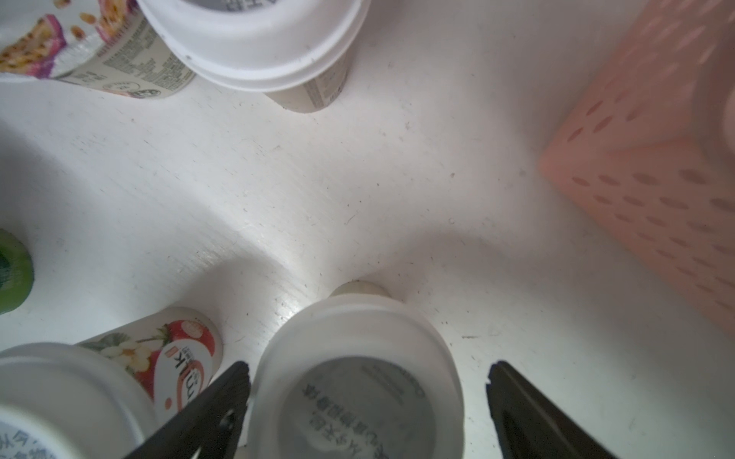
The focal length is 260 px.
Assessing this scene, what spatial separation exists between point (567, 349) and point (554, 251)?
0.195ft

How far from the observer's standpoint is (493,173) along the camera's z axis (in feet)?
0.480

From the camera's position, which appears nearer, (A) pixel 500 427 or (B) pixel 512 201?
(A) pixel 500 427

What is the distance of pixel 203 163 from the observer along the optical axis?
0.455ft

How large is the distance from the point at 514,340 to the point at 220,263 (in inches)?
7.03

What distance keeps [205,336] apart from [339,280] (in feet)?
0.250

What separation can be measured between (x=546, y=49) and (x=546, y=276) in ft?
0.393

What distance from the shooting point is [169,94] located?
0.132 m

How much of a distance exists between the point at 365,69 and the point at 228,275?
130 mm

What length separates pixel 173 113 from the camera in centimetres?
13.6

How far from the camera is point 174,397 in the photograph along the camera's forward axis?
0.105m

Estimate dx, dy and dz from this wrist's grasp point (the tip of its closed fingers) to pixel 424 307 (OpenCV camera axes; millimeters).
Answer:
(33, -7, 57)

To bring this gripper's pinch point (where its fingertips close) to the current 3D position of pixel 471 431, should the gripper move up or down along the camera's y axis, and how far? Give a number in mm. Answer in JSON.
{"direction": "down", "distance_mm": 69}

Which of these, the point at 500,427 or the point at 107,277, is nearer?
the point at 500,427

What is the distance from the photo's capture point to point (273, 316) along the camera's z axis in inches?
5.88

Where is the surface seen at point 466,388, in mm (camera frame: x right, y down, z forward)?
(61, 92, 159)

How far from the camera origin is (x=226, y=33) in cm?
6.7

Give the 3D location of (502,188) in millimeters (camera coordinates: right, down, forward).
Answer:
(77, -21, 147)

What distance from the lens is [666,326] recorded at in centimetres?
16.0

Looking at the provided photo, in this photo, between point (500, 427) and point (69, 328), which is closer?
point (500, 427)

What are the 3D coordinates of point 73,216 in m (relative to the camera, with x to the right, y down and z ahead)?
(-0.159, -0.006, 0.139)

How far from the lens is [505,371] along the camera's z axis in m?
0.086

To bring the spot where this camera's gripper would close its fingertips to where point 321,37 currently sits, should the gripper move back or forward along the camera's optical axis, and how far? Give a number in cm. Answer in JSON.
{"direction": "back", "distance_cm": 2.3}

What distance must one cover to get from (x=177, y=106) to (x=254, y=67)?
3.66 inches

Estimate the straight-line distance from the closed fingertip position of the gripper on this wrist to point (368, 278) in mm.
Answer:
59
